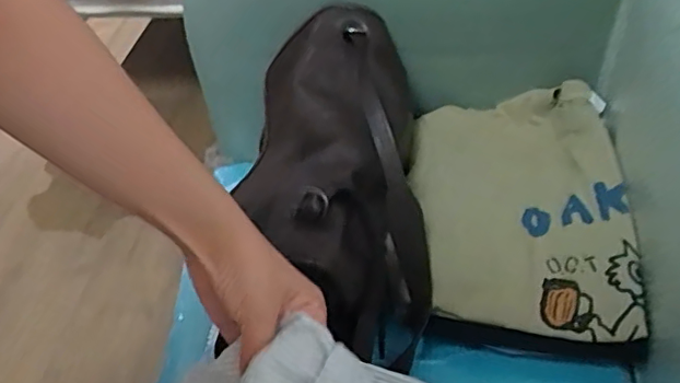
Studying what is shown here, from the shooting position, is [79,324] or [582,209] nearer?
[582,209]

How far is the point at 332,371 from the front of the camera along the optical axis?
0.361 metres

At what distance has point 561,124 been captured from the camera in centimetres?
68.4

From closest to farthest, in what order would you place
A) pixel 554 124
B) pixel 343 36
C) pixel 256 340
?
pixel 256 340 < pixel 343 36 < pixel 554 124

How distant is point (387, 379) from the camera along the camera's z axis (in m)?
0.506

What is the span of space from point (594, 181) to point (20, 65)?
52.7cm

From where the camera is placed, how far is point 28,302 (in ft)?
4.072

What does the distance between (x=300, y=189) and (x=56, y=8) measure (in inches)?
9.10

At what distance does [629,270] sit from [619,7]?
26.0cm

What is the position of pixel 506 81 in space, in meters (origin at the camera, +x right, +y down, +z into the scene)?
(0.194, -0.128, 0.713)

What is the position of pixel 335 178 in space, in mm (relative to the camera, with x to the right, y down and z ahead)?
(-4, -10, 494)

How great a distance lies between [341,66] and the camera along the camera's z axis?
0.618 metres

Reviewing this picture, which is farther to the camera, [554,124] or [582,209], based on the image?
[554,124]

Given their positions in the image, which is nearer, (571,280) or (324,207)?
(324,207)

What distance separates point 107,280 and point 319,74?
0.824 meters

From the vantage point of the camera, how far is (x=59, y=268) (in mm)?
1289

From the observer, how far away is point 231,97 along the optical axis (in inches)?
33.45

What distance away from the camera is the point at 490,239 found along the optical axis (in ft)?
2.018

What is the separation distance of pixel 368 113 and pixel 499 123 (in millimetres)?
227

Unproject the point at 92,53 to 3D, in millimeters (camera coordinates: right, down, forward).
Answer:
(-134, -75, 332)

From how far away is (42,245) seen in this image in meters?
1.339

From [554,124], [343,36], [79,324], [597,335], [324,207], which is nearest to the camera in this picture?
[324,207]

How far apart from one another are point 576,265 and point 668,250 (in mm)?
81
